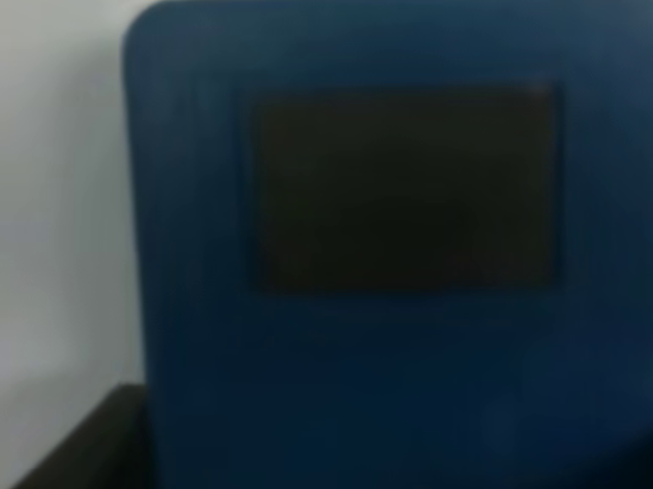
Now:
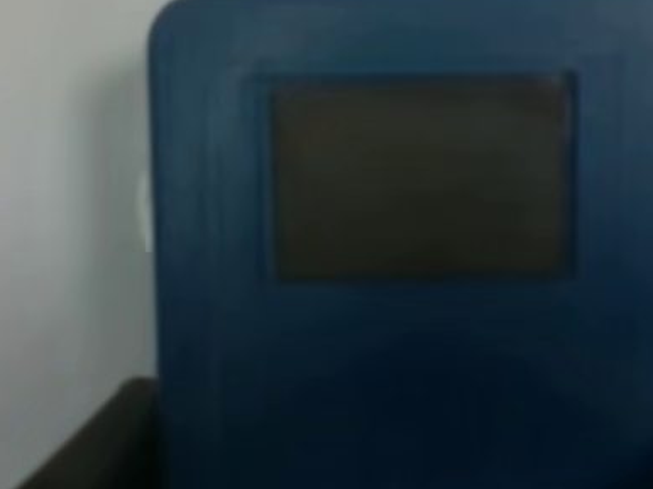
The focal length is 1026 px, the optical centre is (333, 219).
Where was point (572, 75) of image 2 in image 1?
moved
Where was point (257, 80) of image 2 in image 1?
moved
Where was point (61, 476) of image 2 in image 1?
on the gripper
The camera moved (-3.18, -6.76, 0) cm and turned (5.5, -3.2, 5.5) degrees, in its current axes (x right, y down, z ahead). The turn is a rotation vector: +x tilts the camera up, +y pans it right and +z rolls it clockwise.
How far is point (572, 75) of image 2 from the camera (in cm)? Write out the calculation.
Match in image 1: it moved, so can't triangulate
Estimated depth ~ 9.3 cm
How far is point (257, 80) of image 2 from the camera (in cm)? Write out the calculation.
Match in image 1: it moved, so can't triangulate
Estimated depth ~ 9.3 cm
